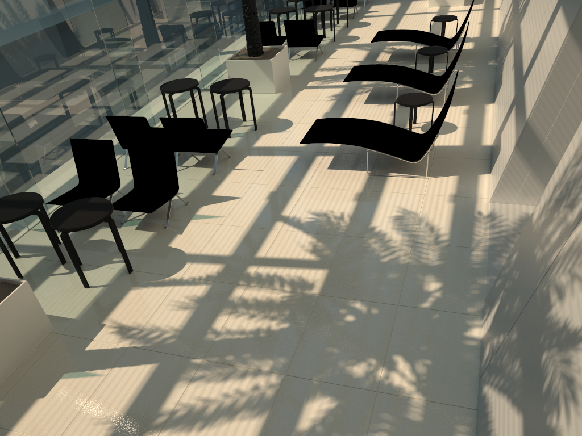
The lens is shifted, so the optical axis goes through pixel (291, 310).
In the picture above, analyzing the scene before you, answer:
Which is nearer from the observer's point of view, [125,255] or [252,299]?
[252,299]

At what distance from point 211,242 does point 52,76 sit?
3.42 m

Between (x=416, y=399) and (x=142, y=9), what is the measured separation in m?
8.19

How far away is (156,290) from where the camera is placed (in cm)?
554

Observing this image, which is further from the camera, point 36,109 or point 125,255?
point 36,109

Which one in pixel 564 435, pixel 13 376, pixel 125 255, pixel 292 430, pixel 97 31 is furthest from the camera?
pixel 97 31

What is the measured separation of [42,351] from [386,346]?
11.1 ft

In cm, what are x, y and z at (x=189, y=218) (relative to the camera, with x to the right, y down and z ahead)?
(-137, -124, 668)

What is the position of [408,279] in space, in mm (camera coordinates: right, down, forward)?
(1253, -331, 5265)

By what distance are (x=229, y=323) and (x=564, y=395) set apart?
3212mm

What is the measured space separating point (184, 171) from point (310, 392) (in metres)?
4.94

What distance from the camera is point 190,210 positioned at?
6.83m

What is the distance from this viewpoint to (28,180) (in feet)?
20.4

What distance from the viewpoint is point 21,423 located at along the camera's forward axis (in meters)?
4.30

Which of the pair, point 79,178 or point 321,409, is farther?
point 79,178

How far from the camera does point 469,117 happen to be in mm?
8283

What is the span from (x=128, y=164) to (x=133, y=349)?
452 cm

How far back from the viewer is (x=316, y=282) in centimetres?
537

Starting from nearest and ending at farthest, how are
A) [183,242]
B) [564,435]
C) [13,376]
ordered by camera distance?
[564,435] < [13,376] < [183,242]

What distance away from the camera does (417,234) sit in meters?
5.86

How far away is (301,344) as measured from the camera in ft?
15.4

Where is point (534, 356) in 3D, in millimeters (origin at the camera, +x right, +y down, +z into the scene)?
(1514, 291, 3081)

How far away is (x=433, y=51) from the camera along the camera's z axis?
9554 millimetres
